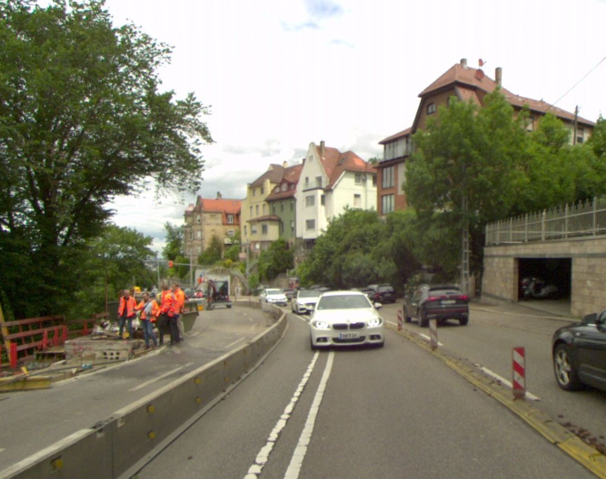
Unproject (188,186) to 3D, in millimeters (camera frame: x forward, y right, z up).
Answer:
(25236, -5246, 2432)

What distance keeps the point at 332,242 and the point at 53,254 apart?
37145mm

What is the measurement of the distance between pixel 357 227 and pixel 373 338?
3849cm

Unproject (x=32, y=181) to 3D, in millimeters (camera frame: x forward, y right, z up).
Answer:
(19761, -9615, 1964)

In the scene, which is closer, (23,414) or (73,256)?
(23,414)

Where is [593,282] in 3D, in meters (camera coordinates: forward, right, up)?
(15.30, 9.53, -1.41)

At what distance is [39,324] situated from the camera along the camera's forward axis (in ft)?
70.5

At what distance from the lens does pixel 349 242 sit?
5191 centimetres

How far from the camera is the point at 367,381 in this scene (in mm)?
8449

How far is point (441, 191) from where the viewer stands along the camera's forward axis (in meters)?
29.3

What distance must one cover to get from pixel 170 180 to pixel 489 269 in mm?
17382

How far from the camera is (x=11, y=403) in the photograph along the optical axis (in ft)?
27.4

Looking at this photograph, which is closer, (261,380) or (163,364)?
(261,380)

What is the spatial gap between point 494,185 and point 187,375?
78.5 feet

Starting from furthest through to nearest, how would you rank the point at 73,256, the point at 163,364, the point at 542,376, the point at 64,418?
the point at 73,256 > the point at 163,364 > the point at 542,376 > the point at 64,418

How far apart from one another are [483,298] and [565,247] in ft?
35.4

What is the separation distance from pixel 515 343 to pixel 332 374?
5.34 metres

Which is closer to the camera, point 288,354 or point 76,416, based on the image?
point 76,416

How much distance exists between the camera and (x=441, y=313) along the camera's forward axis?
15615 mm

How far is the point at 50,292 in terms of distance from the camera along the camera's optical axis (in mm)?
21808

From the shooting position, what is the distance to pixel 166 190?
2579cm

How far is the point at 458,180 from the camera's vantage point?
96.4 ft

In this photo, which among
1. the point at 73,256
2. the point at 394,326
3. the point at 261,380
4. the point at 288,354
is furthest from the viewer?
the point at 73,256
